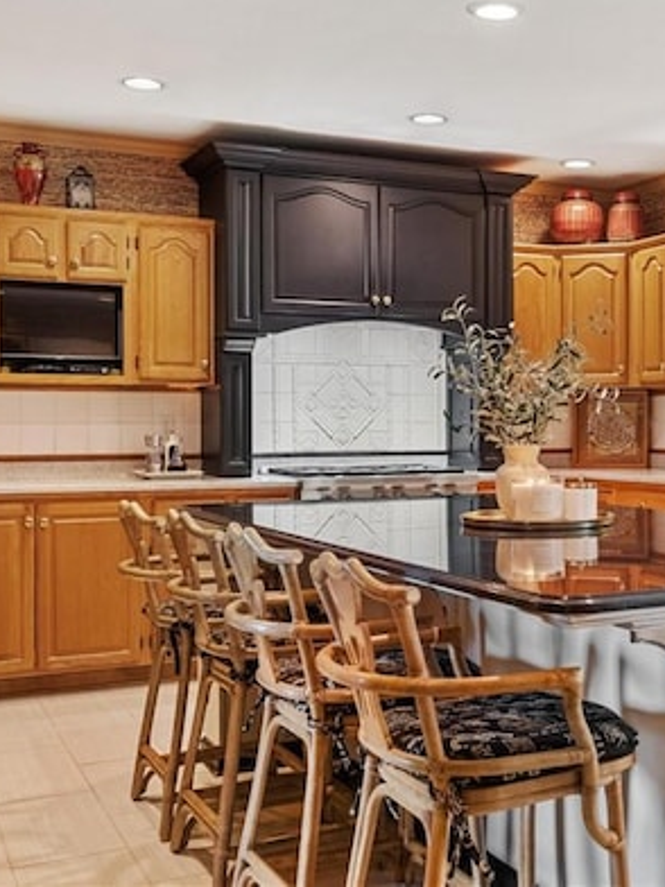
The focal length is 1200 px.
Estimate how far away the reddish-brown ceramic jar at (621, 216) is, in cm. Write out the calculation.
Edge pixels: (624, 190), (624, 242)
Physical size ≈ 29.4 cm
Size in the image = 242 − 190 = 52 px
Depth = focal length × physical size / size in the image = 1200 × 29.4 / 52 = 678.5 cm
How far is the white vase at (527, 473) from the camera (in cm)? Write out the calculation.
Edge pixels: (512, 443), (512, 517)
Physical size ≈ 19.7 cm
Size in the image = 517 − 443 = 74 px
Depth = focal length × physical size / size in the image = 1200 × 19.7 / 74 = 319.5 cm
